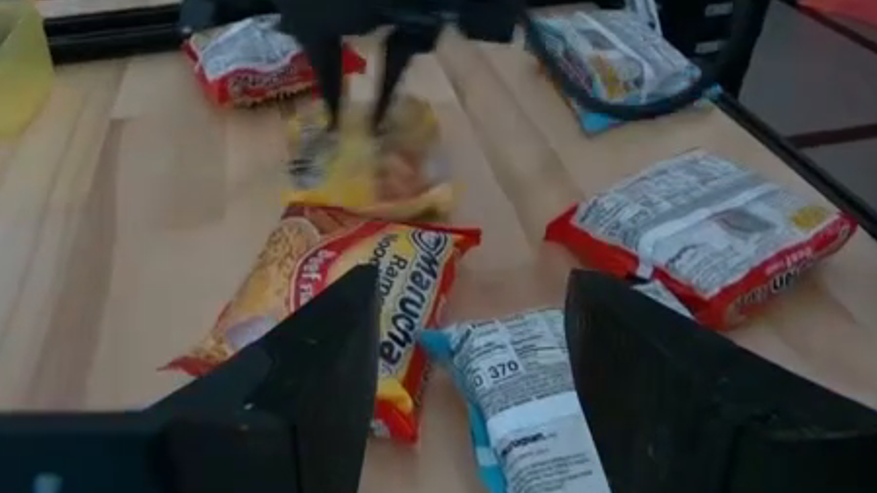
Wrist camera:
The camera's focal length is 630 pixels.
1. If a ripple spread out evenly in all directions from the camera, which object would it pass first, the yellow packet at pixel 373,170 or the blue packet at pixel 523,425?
the blue packet
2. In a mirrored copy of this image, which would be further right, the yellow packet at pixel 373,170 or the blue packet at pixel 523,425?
the yellow packet
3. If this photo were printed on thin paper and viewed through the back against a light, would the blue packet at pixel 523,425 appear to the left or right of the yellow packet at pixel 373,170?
left
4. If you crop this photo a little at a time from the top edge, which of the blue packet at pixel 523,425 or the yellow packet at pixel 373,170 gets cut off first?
the yellow packet
